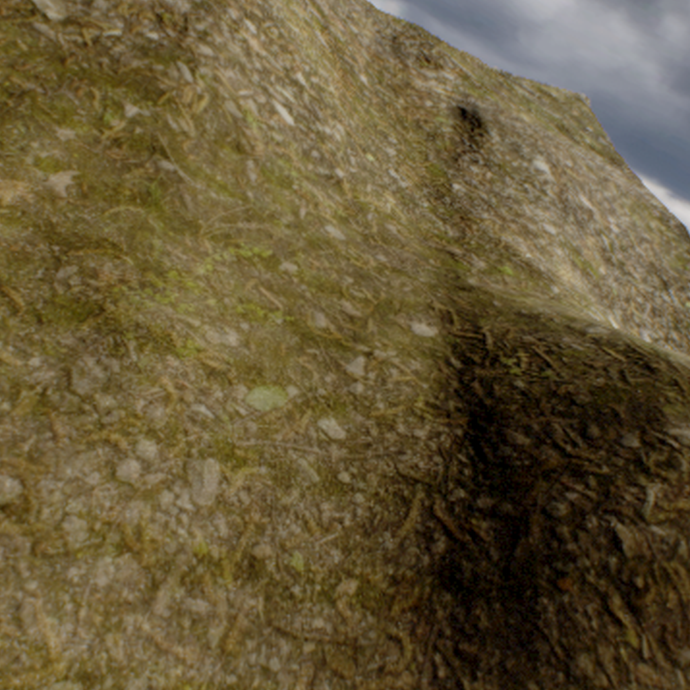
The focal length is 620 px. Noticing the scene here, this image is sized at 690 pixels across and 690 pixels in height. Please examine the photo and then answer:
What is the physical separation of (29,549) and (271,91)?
26.1m

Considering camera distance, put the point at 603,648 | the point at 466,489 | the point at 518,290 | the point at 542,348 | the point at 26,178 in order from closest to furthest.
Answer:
1. the point at 603,648
2. the point at 466,489
3. the point at 26,178
4. the point at 542,348
5. the point at 518,290

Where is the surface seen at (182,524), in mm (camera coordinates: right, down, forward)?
(-4416, 4845, 16949)

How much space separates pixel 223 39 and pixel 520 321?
21.3m

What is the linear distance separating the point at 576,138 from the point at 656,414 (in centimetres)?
5351

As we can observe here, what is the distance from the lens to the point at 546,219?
43021 millimetres

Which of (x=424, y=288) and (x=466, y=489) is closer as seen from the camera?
(x=466, y=489)

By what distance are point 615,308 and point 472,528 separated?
29.7 m

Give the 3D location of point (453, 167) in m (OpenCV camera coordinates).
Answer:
(7.46, -12.36, 42.32)

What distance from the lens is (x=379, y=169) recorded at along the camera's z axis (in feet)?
122

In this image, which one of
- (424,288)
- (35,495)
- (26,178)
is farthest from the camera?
(424,288)

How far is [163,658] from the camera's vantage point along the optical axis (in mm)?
15064

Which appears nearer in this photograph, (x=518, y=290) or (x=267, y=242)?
(x=267, y=242)

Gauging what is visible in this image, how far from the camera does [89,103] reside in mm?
24928

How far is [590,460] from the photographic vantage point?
20.7 m

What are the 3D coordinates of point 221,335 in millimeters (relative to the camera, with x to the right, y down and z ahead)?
(-4242, -379, 21146)

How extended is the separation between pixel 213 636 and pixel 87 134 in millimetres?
18936

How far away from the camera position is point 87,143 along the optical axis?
23.7 m

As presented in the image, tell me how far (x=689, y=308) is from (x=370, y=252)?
32.5m

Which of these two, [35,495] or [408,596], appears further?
[408,596]

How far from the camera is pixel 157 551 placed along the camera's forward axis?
16258 mm

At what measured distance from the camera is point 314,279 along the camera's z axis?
1016 inches

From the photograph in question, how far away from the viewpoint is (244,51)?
108 ft
